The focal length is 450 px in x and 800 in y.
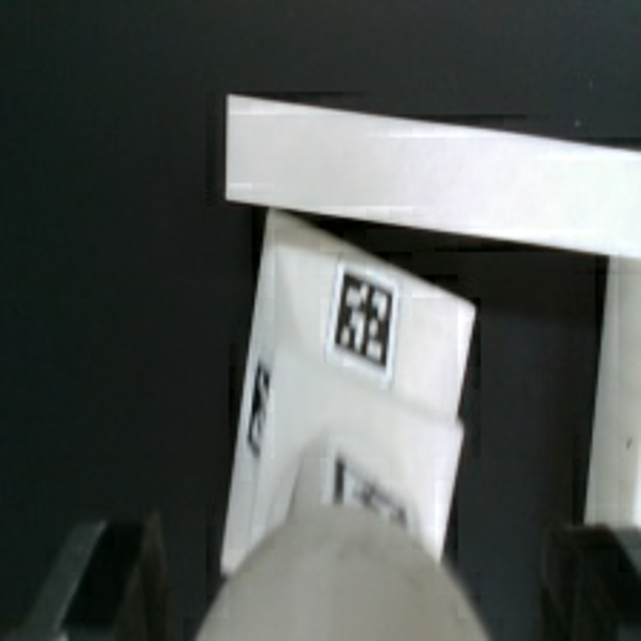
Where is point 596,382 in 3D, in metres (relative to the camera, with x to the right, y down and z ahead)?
(0.114, 0.016, 0.191)

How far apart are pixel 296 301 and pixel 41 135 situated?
11.6 cm

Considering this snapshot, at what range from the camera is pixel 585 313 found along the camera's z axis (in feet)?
0.618

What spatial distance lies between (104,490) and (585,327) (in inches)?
8.30

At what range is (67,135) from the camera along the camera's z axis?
190 millimetres

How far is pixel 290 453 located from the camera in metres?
0.175

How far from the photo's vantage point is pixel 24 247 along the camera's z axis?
19.5cm

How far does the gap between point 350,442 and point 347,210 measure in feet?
0.158

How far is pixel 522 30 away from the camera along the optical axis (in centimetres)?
18.1

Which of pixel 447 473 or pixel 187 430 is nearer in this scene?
pixel 447 473

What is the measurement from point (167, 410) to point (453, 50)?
0.484 feet

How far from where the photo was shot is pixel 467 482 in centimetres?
19.6

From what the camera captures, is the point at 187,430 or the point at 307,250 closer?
the point at 307,250

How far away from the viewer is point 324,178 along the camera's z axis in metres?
0.158

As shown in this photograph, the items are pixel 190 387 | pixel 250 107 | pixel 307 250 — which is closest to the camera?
pixel 250 107

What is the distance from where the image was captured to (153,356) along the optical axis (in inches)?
7.73

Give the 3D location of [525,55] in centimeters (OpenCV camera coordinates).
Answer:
(8.0, -5.8, 18.1)

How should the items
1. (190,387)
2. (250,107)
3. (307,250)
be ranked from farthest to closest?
(190,387) → (307,250) → (250,107)

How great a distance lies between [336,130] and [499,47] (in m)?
0.075

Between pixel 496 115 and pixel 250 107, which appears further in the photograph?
pixel 496 115

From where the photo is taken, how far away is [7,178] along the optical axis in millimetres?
193

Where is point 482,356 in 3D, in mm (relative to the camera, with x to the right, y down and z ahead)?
(66, 10, 191)
